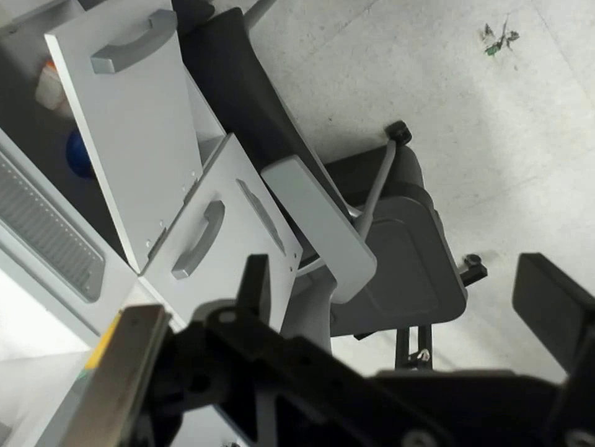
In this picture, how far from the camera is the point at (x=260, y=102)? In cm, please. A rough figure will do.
66 cm.

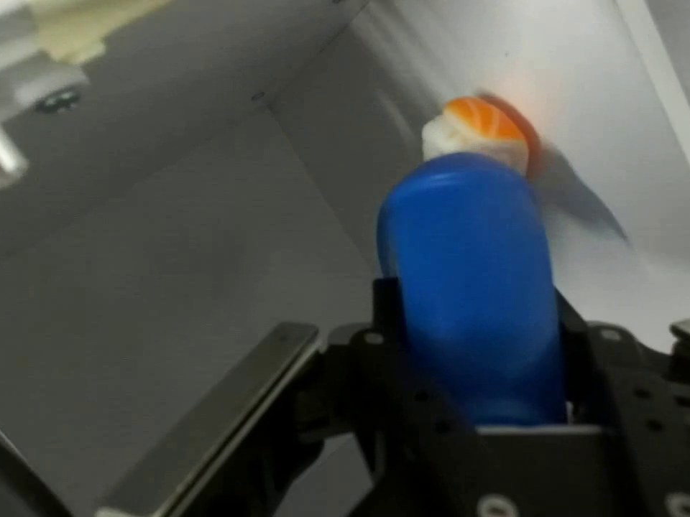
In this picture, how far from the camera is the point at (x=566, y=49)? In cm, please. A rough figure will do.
15 cm.

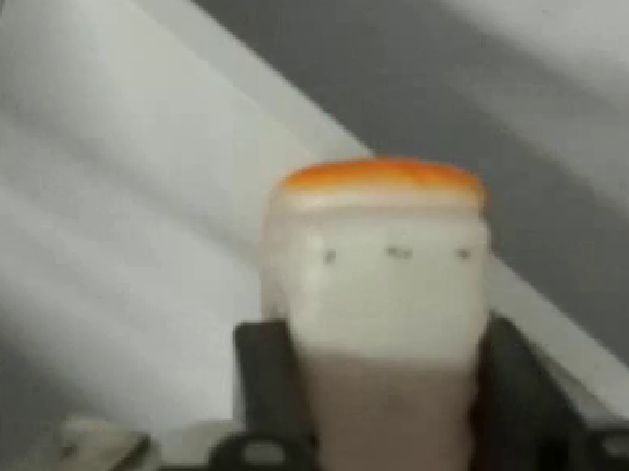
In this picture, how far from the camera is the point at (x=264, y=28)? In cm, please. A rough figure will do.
32 cm.

